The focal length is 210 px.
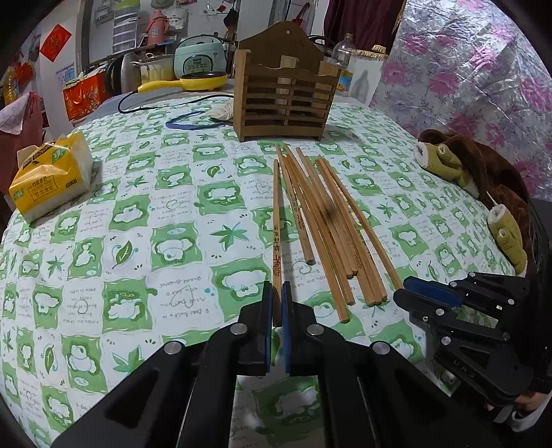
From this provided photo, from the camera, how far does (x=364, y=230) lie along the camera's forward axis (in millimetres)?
209

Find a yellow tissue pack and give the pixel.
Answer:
(52, 176)

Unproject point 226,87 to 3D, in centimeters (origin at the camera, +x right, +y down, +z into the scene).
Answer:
(-16.3, -46.9, 54.4)

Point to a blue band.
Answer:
(193, 122)

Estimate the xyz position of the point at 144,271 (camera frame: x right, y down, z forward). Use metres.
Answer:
(-0.104, 0.029, 0.141)

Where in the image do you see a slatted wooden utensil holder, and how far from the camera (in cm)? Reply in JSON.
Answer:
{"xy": [285, 100], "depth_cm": 26.1}

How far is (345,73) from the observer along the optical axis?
0.627m

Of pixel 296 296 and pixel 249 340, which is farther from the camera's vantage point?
pixel 296 296

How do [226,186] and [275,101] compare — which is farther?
[275,101]

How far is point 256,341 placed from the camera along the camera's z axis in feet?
0.235

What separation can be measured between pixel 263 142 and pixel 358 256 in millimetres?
213

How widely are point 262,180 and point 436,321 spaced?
21.7 centimetres

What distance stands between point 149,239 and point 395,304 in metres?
0.220

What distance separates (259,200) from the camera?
209 millimetres

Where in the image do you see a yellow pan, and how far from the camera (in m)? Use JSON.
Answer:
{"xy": [193, 83], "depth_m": 0.461}

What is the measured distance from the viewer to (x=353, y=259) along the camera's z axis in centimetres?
17.7

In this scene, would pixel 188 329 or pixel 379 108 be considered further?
pixel 379 108

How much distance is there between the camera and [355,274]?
0.172m

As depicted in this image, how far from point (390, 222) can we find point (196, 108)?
1.369ft

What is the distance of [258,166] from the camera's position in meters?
0.248

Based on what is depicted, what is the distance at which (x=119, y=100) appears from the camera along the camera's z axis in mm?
447
